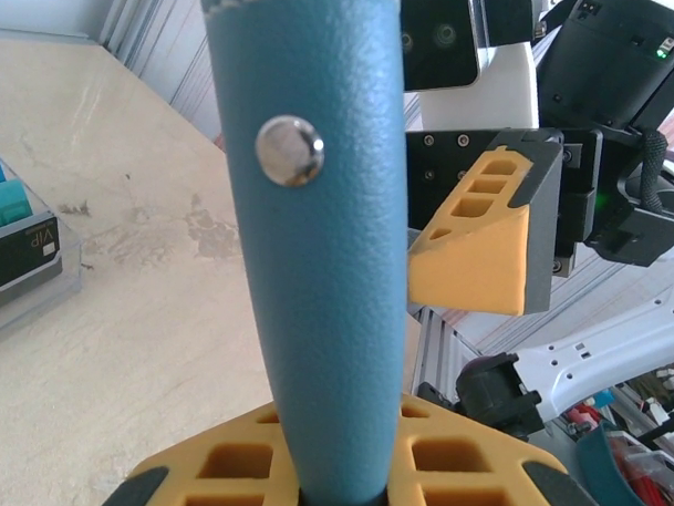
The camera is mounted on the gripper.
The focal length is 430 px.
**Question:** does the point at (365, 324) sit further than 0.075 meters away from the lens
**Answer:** no

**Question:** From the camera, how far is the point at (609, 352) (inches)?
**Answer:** 16.5 inches

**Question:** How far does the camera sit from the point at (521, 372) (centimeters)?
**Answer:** 44.7 centimeters

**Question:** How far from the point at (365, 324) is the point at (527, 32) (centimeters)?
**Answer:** 15.9 centimeters

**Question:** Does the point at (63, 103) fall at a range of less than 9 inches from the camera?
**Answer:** no

